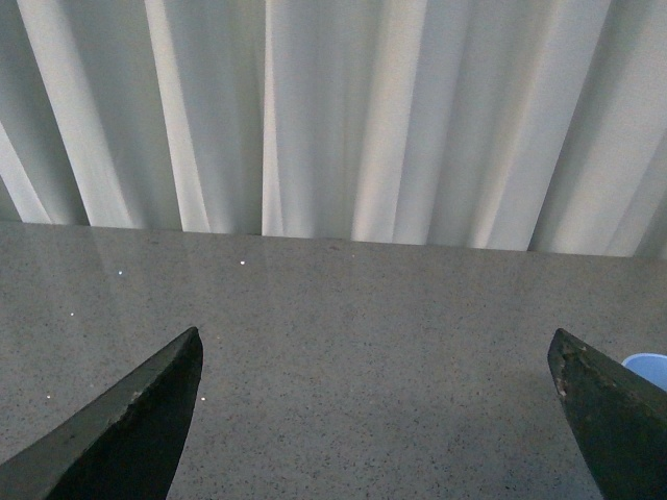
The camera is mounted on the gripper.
[request] Along the approach axis only, how far from the fingertips to the blue cup located at x=649, y=365?
(A) 56.2 centimetres (B) 31.1 centimetres (C) 101.4 centimetres (D) 17.2 centimetres
[reply] D
[request] Give the two-axis move, ignoring depth, that centers the gripper on the blue cup located at x=649, y=365.
(A) 25.4 centimetres left / 17.9 centimetres up (B) 25.4 centimetres right / 17.9 centimetres down (C) 25.4 centimetres right / 17.9 centimetres up (D) 25.4 centimetres left / 17.9 centimetres down
[reply] B
